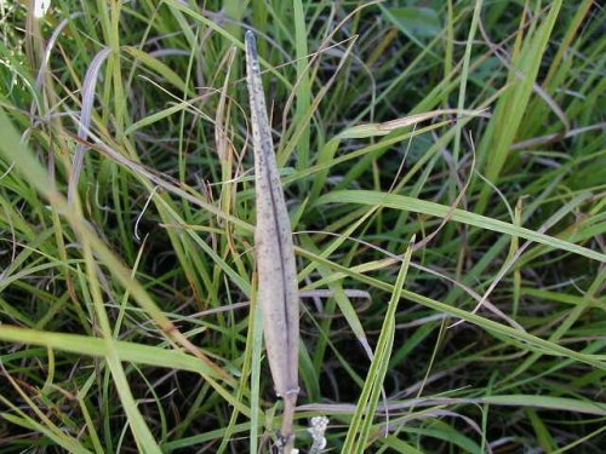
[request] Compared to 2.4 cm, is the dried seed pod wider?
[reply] Nope.
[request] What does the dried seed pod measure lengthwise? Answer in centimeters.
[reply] Approximately 11.8 cm.
